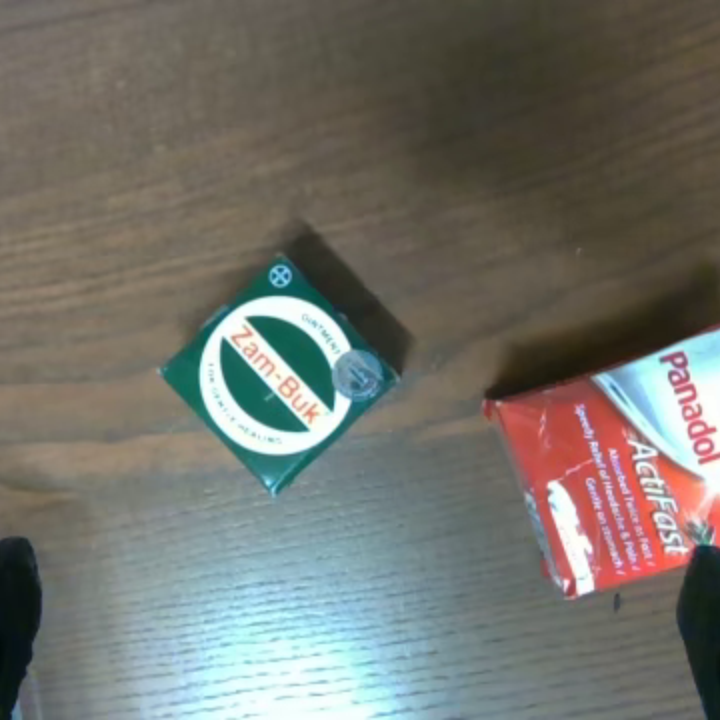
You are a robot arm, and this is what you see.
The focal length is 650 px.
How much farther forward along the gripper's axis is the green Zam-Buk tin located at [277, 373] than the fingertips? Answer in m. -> 0.135
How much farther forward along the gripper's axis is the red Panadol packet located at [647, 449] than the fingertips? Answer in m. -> 0.107
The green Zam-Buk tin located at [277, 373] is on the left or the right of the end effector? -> left
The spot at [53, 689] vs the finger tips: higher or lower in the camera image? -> lower
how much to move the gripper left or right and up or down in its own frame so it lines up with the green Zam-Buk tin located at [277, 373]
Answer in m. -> 0.030 to the left, 0.030 down
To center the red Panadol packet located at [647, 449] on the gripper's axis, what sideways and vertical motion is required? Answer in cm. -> 9.3 to the right, 4.3 down
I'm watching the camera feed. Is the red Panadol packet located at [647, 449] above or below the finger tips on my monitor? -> above
